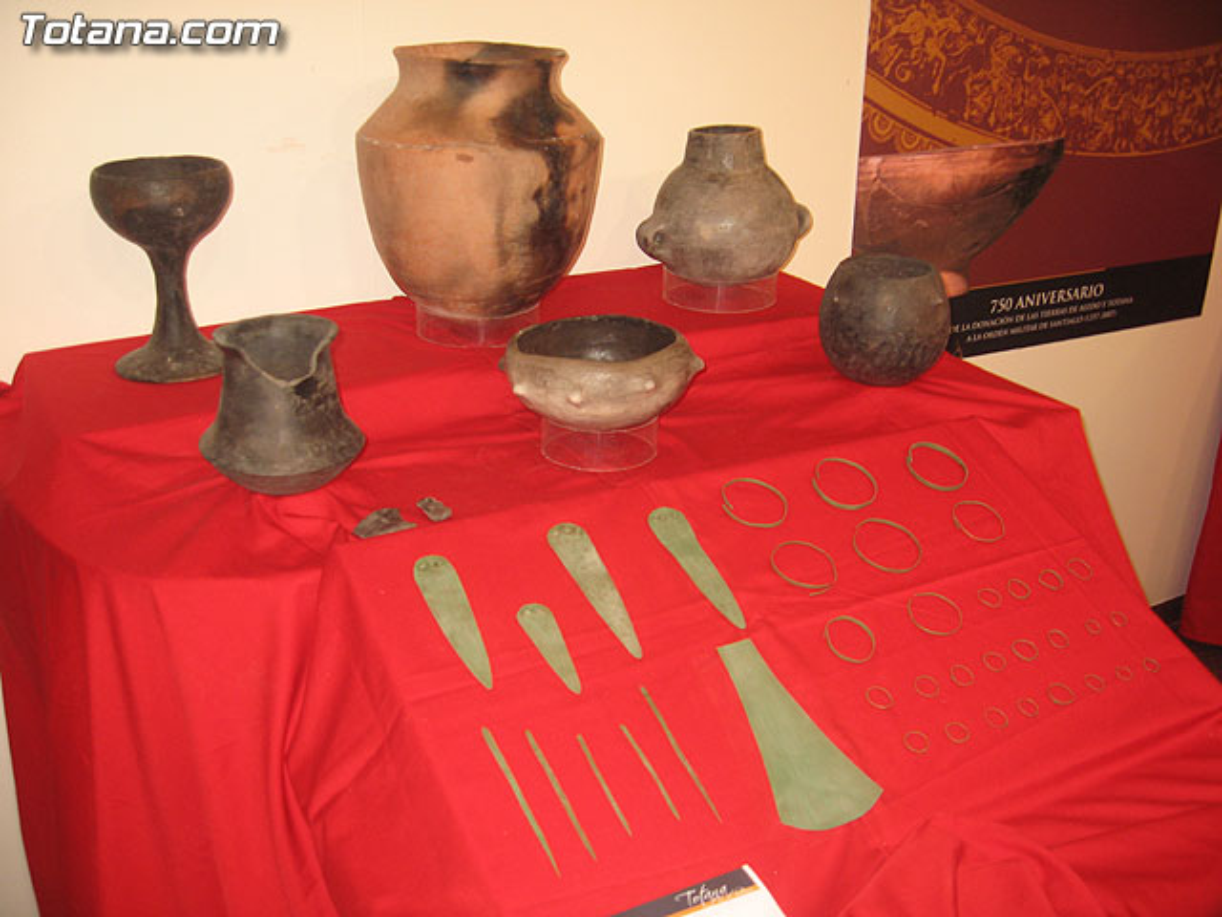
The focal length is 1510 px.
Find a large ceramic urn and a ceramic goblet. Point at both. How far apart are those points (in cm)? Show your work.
Large ceramic urn: at (478, 178), depth ~ 146.4 cm
Ceramic goblet: at (167, 243), depth ~ 150.1 cm
Gap in the image plane ~ 31.9 cm
Depth gap = 150.1 - 146.4 = 3.7 cm
Straight-line distance = sqrt(gap in the image plane**2 + depth gap**2) = sqrt(31.9**2 + 3.7**2) = 32.1 cm
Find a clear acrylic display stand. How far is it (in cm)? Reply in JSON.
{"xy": [470, 327], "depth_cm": 165.0}
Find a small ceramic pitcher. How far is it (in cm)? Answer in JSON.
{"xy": [279, 407], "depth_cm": 133.6}
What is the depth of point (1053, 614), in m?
1.396
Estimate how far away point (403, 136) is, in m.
1.478
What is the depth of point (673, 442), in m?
1.511
